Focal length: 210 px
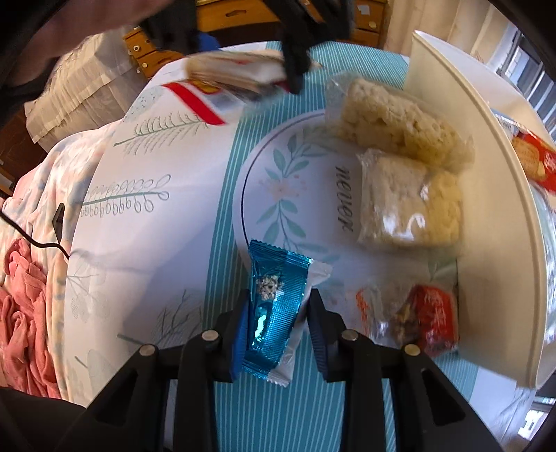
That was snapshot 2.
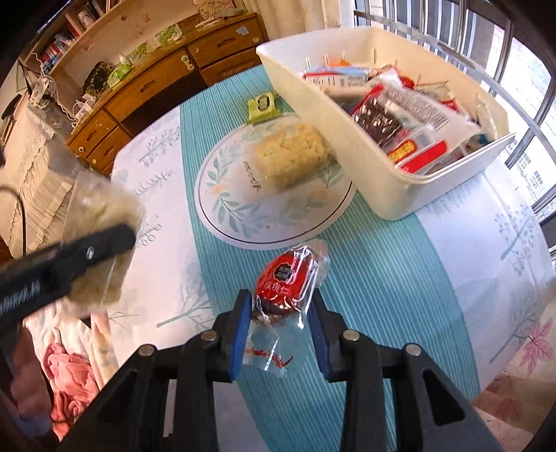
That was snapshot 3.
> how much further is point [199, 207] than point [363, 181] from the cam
3.0 inches
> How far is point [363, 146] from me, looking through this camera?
5.1 inches
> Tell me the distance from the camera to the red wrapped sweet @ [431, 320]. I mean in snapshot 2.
3.5 inches
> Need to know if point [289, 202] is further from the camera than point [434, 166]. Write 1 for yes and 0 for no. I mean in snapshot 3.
1
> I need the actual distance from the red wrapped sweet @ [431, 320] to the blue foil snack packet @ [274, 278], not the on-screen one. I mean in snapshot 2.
3.6 inches
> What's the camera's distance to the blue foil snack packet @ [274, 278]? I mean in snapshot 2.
4.1 inches
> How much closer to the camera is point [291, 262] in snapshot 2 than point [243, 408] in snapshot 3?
2.1 inches
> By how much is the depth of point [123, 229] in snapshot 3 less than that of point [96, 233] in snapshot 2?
2.1 inches
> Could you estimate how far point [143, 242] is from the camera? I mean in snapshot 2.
6.0 inches
